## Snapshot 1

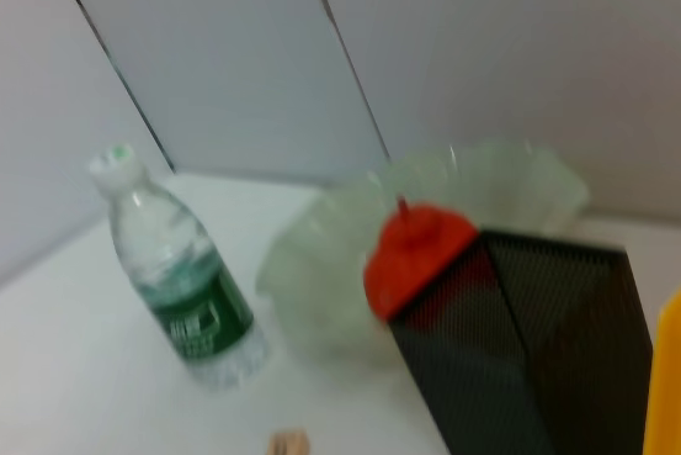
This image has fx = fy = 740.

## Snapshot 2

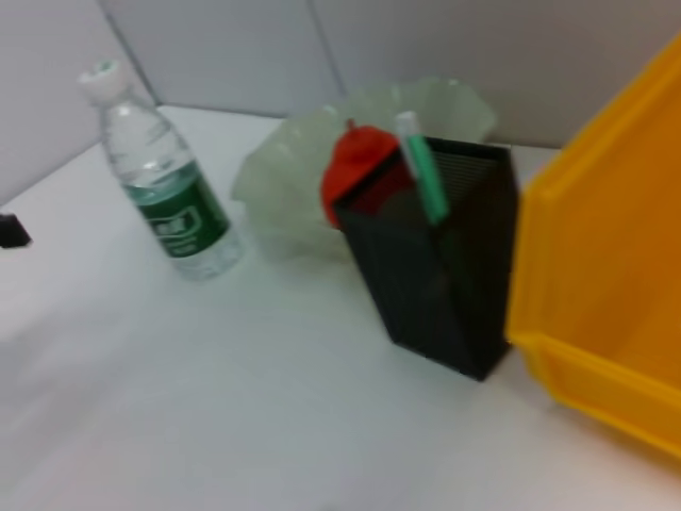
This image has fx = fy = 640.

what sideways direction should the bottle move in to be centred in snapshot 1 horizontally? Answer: right
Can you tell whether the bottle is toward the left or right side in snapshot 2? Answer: left
